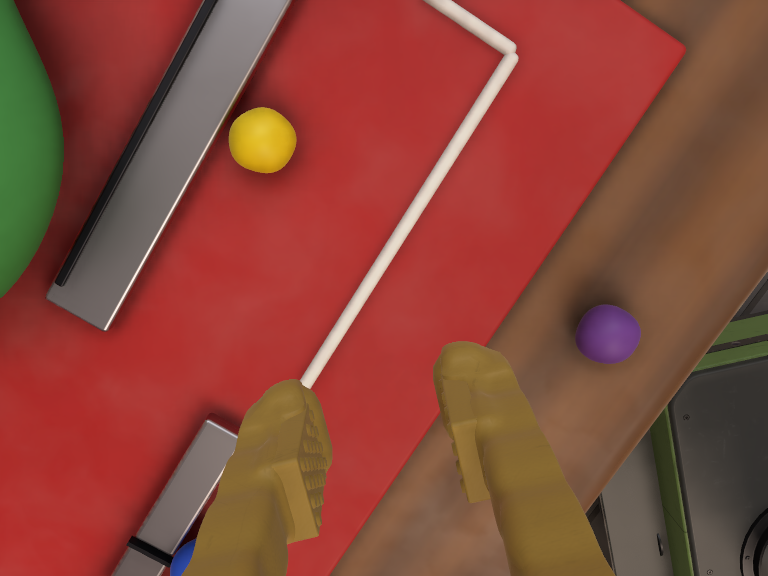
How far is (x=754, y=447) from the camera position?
909 millimetres

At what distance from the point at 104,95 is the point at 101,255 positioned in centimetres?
6.6

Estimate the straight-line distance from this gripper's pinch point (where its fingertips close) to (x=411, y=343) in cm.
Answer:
13.1

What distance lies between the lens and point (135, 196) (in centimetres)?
27.9

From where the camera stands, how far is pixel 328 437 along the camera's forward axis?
0.169 meters

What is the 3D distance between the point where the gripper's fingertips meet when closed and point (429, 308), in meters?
0.131

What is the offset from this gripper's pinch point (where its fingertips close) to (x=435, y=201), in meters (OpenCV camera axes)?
(0.022, -0.068, 0.117)

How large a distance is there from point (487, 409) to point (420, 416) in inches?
6.93

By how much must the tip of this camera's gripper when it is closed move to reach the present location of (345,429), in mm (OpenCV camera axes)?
(-17, 33, 139)

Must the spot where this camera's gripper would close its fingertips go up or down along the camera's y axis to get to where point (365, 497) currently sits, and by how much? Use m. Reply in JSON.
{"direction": "down", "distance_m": 0.067}

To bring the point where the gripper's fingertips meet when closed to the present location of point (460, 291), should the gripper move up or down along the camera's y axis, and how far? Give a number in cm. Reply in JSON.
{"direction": "up", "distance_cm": 3.0}

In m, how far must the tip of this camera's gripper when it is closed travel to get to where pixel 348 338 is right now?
0.131

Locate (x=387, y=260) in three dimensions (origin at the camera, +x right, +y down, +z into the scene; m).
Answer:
(0.002, -0.012, 0.290)

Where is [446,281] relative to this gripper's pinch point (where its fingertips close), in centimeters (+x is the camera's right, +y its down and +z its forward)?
(2.8, -3.4, 12.5)

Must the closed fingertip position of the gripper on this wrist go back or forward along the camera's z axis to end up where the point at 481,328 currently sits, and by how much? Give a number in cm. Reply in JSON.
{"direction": "forward", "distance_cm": 13.0}

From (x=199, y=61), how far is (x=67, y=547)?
23.2 cm

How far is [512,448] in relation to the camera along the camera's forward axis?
0.120 m

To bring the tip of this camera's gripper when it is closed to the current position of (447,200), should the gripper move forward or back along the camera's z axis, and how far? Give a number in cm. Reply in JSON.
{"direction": "forward", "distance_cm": 11.7}

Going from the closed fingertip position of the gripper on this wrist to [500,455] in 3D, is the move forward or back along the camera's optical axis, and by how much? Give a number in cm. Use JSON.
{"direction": "back", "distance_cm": 5.2}

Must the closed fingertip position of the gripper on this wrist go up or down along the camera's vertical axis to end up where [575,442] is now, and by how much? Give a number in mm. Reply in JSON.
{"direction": "down", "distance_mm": 41}
